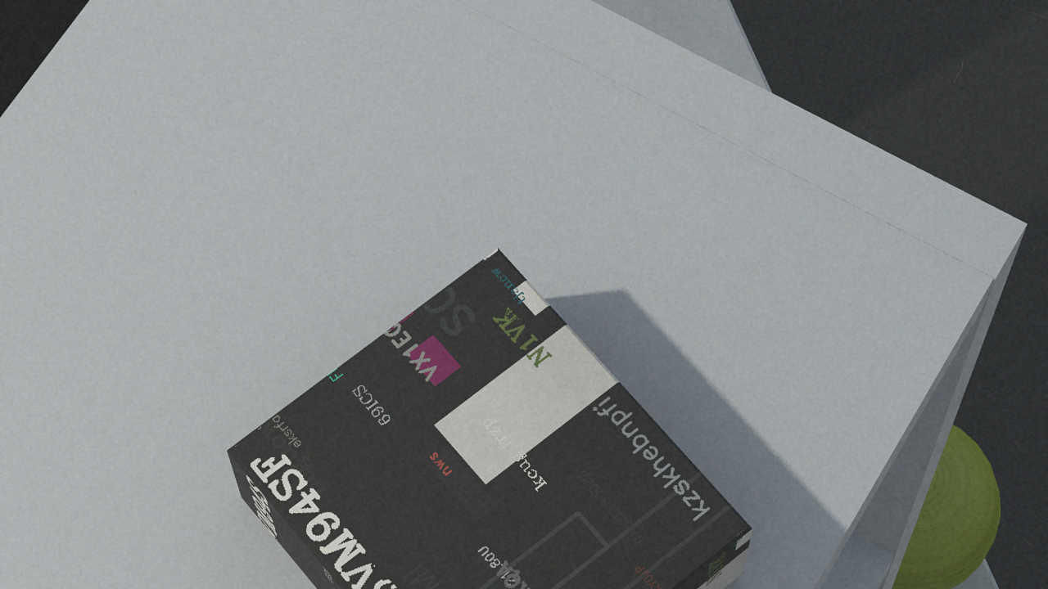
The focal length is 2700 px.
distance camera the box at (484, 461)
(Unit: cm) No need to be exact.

60 centimeters

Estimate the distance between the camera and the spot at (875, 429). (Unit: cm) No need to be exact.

64 centimeters

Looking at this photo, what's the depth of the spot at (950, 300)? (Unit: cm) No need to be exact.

65 centimeters

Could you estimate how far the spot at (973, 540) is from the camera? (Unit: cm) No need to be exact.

103 centimeters

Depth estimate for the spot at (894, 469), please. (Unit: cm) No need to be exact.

79 centimeters

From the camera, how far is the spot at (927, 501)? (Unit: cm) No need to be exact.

103 centimeters

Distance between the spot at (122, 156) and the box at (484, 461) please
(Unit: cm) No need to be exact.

13 centimeters

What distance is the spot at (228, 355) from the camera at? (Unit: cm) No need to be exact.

65 centimeters

